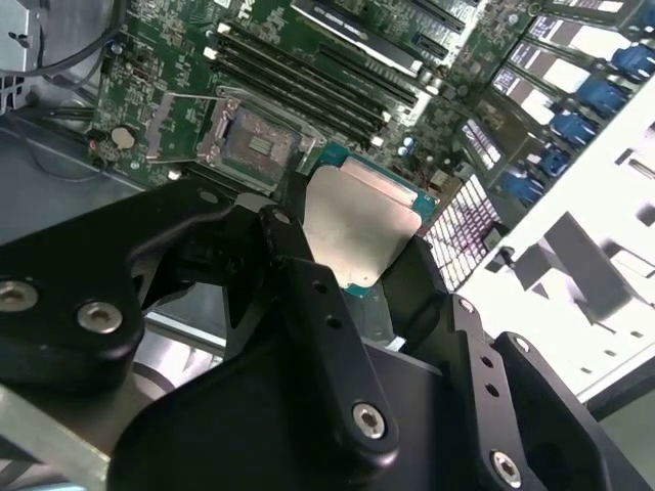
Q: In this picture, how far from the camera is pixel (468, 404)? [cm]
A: It's about 7.8 centimeters away.
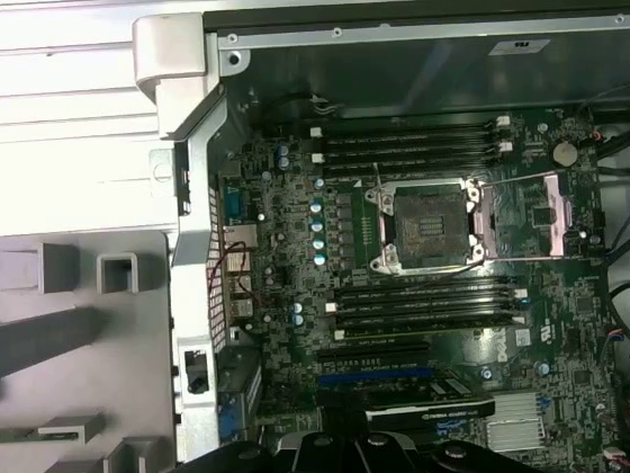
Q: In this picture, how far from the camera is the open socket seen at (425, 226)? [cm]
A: It's about 35.8 centimeters away.
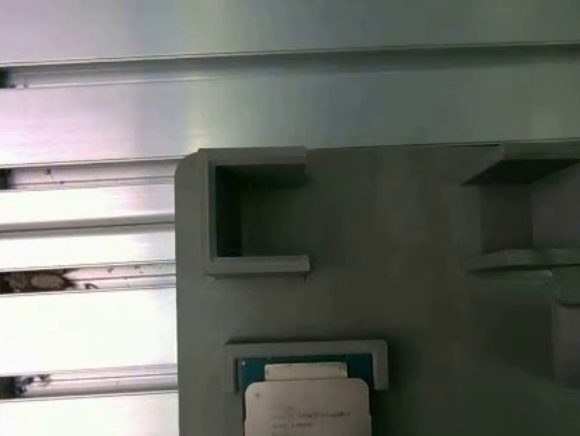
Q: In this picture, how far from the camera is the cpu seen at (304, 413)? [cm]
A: It's about 17.7 centimeters away.
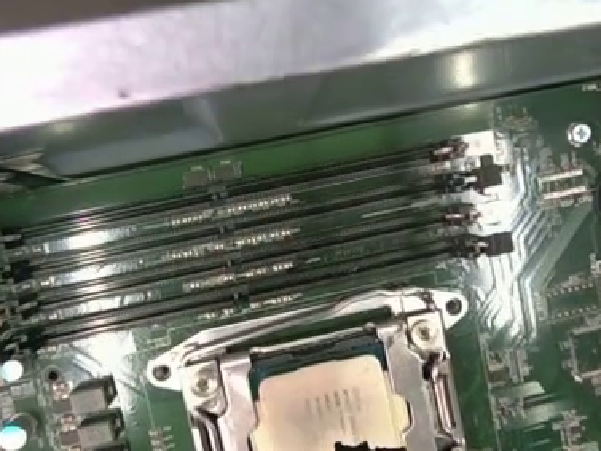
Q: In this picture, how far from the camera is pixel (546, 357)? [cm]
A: It's about 20.8 centimeters away.
